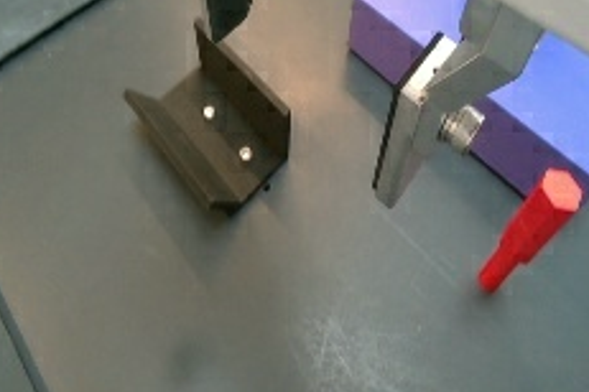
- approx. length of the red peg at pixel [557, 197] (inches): 4
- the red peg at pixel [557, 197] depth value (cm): 22
